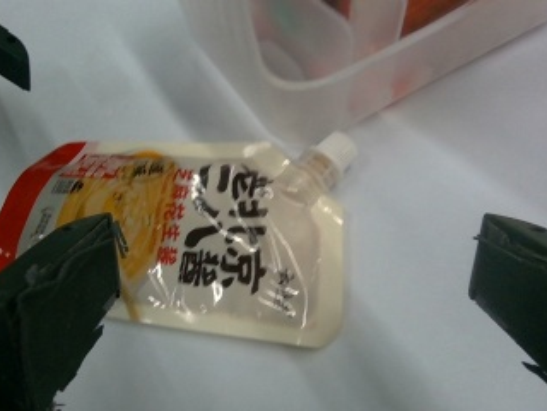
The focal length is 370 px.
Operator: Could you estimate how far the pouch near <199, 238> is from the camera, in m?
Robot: 0.159 m
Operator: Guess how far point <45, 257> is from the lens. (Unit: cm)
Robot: 6.8 cm
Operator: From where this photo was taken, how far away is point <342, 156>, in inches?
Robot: 6.8 in
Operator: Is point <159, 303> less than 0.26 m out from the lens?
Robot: Yep
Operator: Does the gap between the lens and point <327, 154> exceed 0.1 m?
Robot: Yep
